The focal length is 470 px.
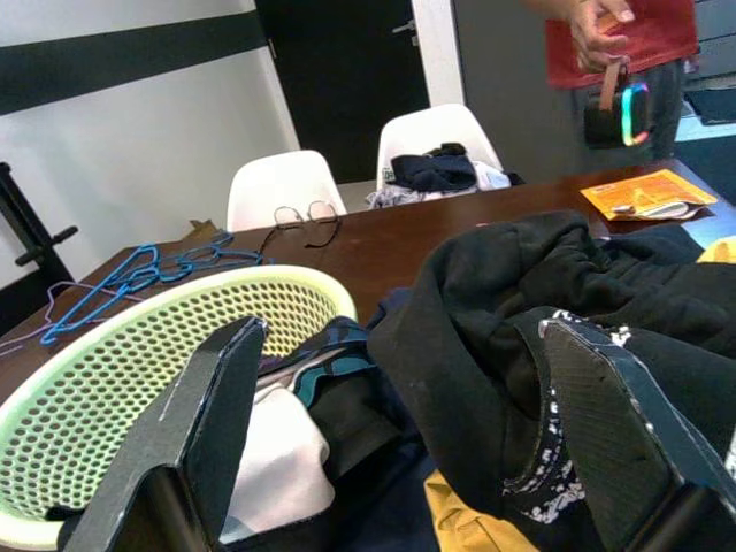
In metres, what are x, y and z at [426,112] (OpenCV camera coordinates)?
(0.145, -0.424, 1.222)

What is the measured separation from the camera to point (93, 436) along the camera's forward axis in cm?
43.0

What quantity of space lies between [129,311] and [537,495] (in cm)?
45.3

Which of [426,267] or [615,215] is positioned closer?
[426,267]

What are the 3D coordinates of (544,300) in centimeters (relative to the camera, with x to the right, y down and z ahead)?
(8.8, 1.3, 23.8)

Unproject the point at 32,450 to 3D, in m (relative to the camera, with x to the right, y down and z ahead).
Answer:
(-0.279, 0.145, 0.390)

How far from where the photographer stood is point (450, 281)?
9.68 inches

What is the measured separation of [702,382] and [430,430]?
99 millimetres

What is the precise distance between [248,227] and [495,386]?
2.948 feet

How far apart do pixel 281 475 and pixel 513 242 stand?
176 millimetres

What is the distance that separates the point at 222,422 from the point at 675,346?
16.4 cm

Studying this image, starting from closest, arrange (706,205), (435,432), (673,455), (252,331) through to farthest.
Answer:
(673,455), (252,331), (435,432), (706,205)

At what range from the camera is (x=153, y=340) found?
0.50 metres

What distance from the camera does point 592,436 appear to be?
3.48 inches

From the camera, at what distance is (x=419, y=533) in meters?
0.27

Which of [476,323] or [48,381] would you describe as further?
[48,381]

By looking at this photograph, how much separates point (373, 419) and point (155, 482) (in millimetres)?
218

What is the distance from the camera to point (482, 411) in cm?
19.3

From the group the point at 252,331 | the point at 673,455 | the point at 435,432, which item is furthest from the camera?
the point at 435,432

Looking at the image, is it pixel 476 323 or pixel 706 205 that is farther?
pixel 706 205

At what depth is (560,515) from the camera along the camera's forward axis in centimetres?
16.9

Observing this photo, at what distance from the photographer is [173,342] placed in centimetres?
50.4

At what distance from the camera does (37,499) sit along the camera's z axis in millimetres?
357
